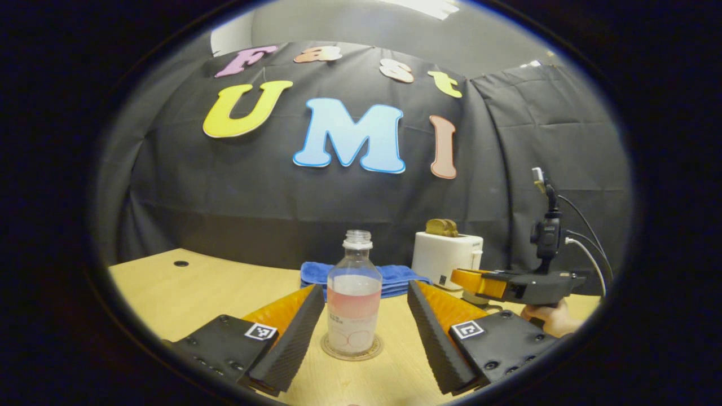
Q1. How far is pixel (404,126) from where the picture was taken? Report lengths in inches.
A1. About 24.0 in

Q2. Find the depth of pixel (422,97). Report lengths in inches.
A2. About 25.5 in

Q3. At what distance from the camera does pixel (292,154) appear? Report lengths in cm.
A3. About 51.8 cm

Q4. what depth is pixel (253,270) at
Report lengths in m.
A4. About 0.456 m

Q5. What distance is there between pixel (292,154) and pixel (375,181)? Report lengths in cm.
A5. About 28.7 cm

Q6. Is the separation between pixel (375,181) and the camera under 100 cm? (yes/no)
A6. Yes

